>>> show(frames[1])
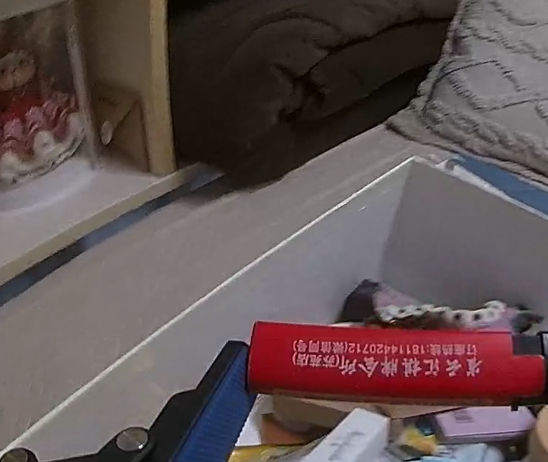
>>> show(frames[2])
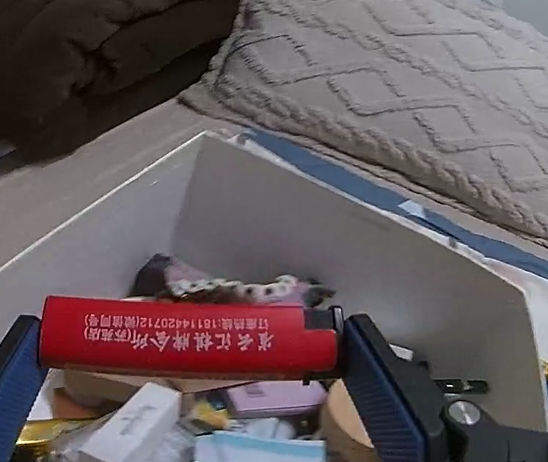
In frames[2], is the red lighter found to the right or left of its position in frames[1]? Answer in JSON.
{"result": "left"}
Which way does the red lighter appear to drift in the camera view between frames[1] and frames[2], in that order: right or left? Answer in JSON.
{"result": "left"}
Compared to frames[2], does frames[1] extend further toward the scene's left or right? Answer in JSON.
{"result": "left"}
